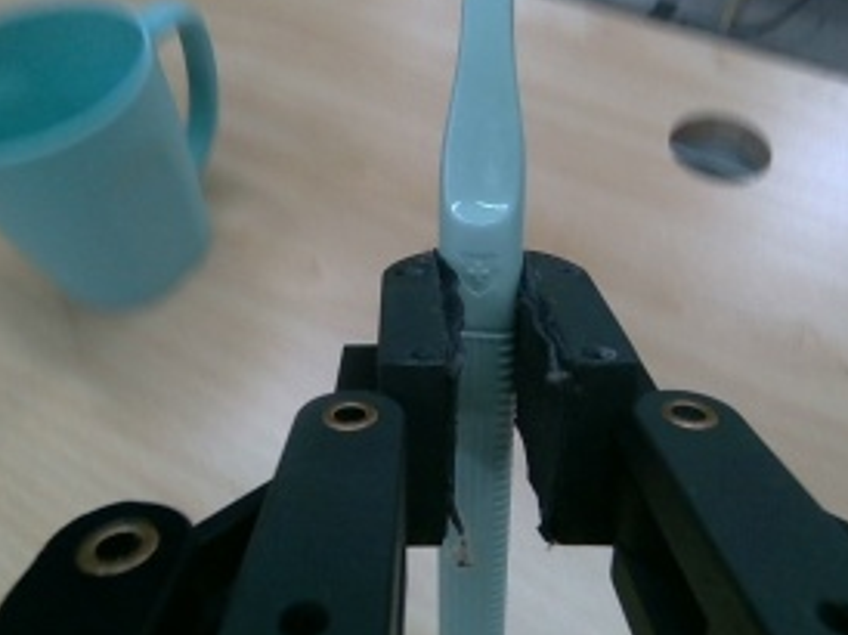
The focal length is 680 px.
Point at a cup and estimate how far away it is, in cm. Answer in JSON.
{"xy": [38, 113], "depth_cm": 27.9}
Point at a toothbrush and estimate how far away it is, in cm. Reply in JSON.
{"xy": [484, 162], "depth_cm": 9.2}
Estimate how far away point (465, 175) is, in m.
0.092
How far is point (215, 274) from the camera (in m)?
0.300
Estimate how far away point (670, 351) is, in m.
0.269
